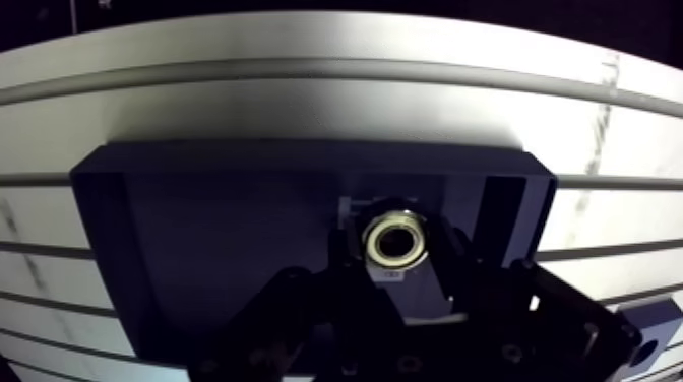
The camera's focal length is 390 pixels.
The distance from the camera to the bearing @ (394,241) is 18.1 cm.
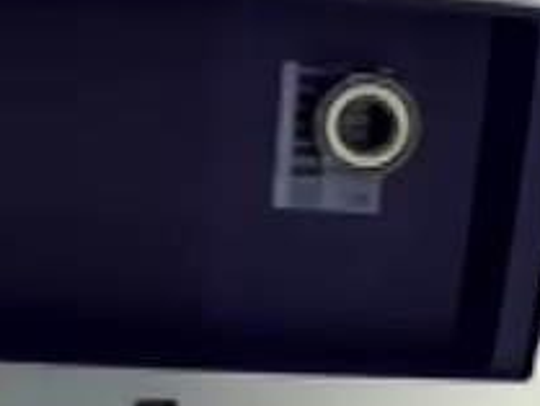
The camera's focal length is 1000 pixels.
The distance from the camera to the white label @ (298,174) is 33.3 cm.
